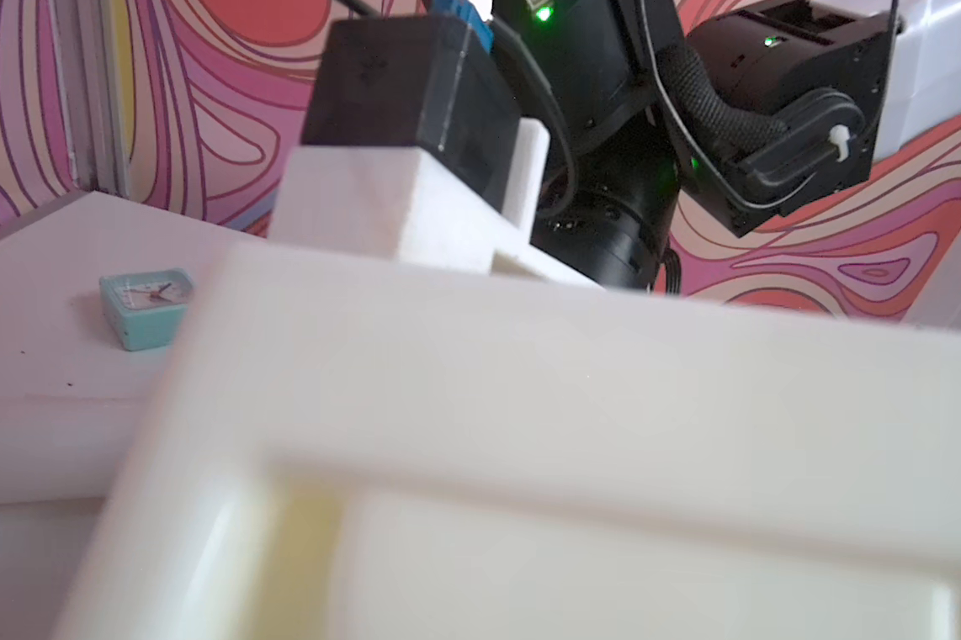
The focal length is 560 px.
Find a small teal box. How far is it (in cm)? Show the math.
Location: (145, 301)
Endpoints: (145, 272), (153, 347)
Size in pixels = √((153 − 145)² + (347 − 272)²) = 75 px
Physical size ≈ 6.3 cm
Distance from the camera = focal length × physical size ÷ size in pixels = 560 × 6.3 ÷ 75 = 47.0 cm
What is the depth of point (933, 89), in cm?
25.0
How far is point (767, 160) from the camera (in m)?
0.22
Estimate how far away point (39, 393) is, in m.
0.38
